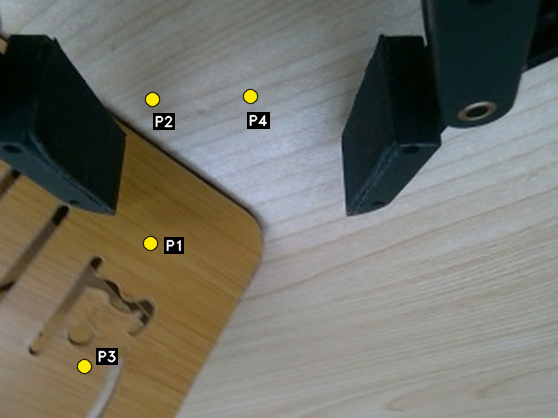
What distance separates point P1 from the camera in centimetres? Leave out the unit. 11.2
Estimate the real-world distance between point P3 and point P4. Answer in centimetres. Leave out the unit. 8.9
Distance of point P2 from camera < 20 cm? yes
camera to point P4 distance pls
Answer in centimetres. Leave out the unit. 10.6
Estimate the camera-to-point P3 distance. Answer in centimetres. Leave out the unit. 10.4
